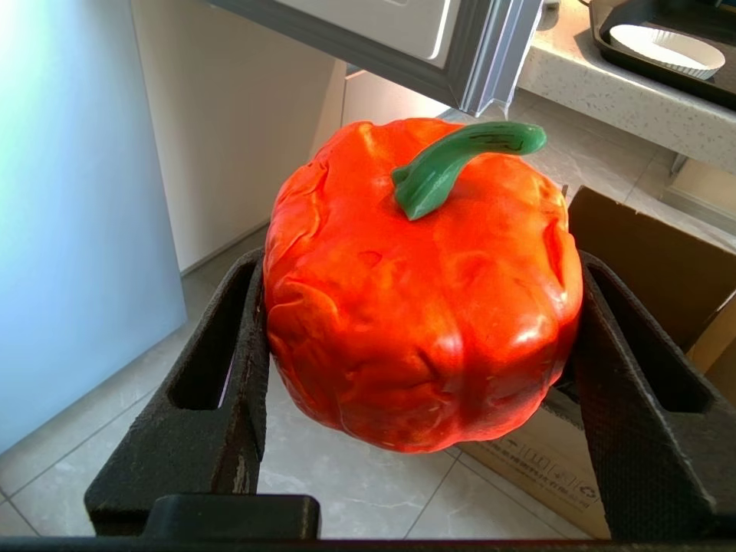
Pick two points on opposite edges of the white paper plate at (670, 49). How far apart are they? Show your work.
True span: about 10.7 cm
Opposite edges: (610, 29), (721, 66)
Span in pixels = sqrt((721 - 610)^2 + (66 - 29)^2) = 117 px
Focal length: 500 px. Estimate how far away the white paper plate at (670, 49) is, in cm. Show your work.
Distance from the camera = focal length * true span / span in pixels = 500 * 10.7 / 117 = 45.7 cm
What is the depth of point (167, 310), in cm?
107.8
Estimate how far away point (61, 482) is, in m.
0.912
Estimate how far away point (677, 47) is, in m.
0.486
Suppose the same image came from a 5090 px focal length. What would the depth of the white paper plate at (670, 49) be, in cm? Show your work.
Distance from the camera = focal length * true span / span in pixels = 5090 * 10.7 / 117 = 465.5 cm
